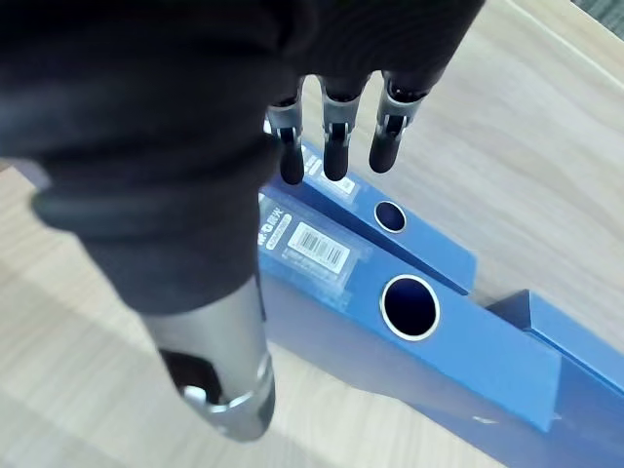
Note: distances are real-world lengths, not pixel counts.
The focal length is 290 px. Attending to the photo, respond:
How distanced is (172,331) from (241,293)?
0.02 meters

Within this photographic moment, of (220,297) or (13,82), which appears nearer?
(13,82)

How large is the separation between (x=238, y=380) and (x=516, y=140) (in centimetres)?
22.6

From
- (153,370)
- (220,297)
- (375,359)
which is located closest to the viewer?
(220,297)

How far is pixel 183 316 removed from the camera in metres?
0.06

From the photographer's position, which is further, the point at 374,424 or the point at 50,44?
the point at 374,424

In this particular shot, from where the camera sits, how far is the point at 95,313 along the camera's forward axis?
11.33 inches

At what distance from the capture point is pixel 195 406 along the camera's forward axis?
0.255 ft

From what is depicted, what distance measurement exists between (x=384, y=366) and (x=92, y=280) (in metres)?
0.29

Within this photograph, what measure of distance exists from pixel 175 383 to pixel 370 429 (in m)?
0.30

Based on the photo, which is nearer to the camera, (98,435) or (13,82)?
(13,82)

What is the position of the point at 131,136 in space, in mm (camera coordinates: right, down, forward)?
(-25, -16, 44)

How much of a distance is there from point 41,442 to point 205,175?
0.33 meters

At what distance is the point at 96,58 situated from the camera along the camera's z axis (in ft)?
0.13

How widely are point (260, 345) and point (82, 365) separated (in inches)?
11.08

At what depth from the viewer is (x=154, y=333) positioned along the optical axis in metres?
0.07

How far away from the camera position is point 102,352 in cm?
27.6

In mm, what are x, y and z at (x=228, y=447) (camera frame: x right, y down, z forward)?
(-67, 184, 269)

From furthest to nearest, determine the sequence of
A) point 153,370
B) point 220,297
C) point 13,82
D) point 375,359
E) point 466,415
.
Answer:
point 153,370, point 375,359, point 466,415, point 220,297, point 13,82

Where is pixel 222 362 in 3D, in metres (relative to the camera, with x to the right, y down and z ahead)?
(-0.019, 0.028, 0.070)

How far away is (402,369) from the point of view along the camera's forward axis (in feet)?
0.66

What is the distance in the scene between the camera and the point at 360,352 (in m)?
0.24

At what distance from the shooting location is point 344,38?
0.06 meters
